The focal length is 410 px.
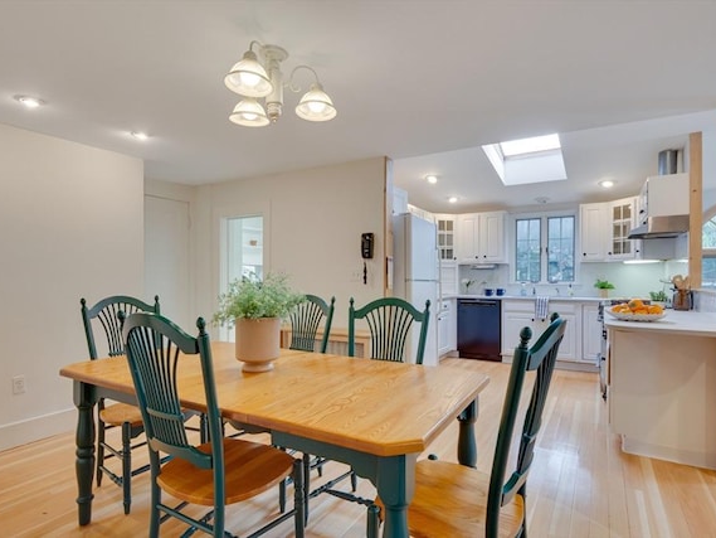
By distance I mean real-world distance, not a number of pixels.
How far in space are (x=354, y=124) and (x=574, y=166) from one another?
2.76 metres

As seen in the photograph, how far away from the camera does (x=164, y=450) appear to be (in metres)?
1.43

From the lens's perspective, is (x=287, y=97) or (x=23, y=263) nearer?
(x=287, y=97)

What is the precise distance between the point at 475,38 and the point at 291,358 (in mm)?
1775

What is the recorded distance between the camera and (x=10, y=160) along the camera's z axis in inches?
114

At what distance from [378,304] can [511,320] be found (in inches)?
151

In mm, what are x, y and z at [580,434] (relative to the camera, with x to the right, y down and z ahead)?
(1675, 1243, 3163)

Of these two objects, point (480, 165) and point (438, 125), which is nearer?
point (438, 125)

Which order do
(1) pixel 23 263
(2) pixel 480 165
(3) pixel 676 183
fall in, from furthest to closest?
(2) pixel 480 165, (3) pixel 676 183, (1) pixel 23 263

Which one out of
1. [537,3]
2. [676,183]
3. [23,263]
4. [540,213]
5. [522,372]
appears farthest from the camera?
[540,213]

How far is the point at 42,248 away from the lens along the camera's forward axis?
3.06 meters

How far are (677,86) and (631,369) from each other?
1.76 meters

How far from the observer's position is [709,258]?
439 centimetres

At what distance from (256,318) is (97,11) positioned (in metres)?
1.41

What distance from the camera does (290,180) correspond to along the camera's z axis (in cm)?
428

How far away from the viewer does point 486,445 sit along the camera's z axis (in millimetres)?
2923

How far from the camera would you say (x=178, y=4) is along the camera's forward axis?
5.31ft

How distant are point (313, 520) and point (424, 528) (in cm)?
102

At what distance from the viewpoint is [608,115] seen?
2756 millimetres

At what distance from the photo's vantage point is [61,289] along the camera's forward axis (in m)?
3.17

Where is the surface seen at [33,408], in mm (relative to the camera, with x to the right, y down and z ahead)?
(-2414, 1038, 2993)

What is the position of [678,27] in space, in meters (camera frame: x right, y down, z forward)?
(1.37, -1.03, 1.80)

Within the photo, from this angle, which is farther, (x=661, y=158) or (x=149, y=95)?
(x=661, y=158)
